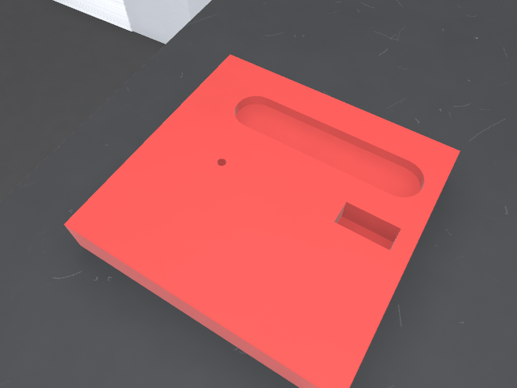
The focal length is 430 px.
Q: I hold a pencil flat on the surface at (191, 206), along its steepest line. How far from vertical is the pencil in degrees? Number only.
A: 90
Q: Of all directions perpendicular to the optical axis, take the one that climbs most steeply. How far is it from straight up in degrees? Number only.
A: 57
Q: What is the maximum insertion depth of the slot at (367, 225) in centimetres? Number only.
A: 2
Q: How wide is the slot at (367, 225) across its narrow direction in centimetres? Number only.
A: 2
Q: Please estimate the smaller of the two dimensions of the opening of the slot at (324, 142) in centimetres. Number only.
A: 4
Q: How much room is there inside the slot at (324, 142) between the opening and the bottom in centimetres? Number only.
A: 1
